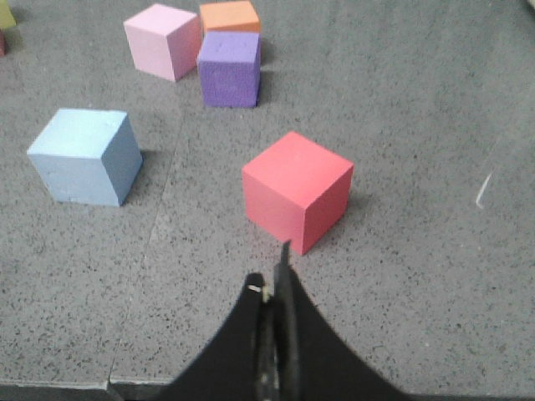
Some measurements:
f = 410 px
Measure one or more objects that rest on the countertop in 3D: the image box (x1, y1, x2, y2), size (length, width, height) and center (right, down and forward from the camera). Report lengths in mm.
1. pink cube: [242, 132, 354, 255], [63, 60, 60], [24, -3, 328] mm

